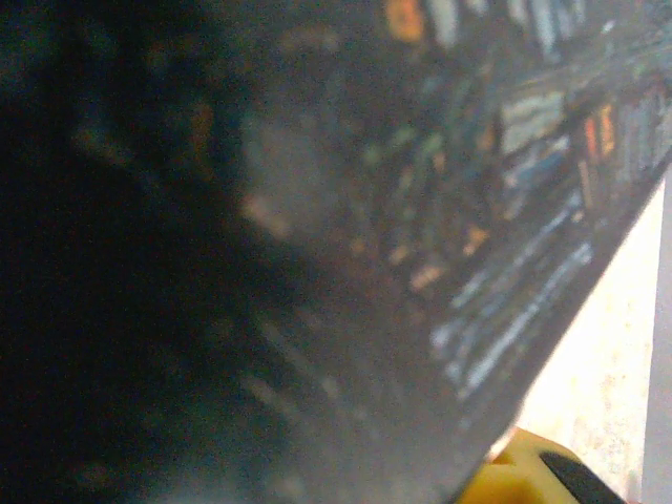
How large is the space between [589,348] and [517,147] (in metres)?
0.18

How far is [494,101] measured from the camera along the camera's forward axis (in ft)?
0.66

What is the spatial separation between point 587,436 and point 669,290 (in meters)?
0.32

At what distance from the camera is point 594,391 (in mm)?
318

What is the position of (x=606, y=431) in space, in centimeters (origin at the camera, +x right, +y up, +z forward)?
(23.2, -14.7, 34.1)

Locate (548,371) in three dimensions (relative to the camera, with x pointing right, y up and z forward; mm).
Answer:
(136, -72, 254)

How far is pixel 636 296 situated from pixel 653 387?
0.19 metres

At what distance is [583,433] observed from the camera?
0.30m

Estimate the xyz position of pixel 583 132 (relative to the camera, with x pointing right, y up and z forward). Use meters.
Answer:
(0.178, 0.086, 0.286)

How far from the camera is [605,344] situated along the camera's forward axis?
0.33m

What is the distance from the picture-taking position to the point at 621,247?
356 mm

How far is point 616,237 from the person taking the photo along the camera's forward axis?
1.145 feet

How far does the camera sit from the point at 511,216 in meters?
0.22

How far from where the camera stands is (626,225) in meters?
0.36

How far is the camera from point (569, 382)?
28.0 cm

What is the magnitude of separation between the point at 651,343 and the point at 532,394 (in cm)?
31.3

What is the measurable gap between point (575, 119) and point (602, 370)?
0.655 ft
